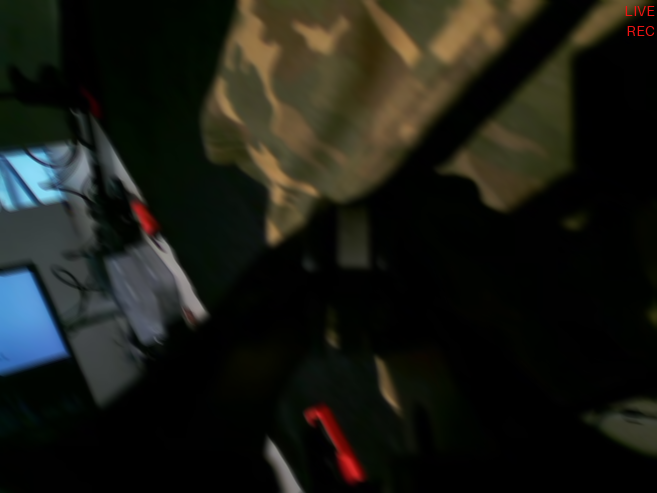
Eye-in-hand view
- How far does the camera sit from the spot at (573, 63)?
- 8.4 cm
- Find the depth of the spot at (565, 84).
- 8.7 cm
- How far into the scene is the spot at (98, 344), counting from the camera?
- 145.5 cm
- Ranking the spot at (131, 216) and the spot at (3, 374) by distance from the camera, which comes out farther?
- the spot at (3, 374)
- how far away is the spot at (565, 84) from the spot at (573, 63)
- 0.5 cm
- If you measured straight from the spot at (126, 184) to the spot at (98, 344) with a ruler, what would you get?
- 114.4 cm
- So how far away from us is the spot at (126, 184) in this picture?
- 58.1 cm
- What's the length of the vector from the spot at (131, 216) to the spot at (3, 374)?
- 65.4 cm
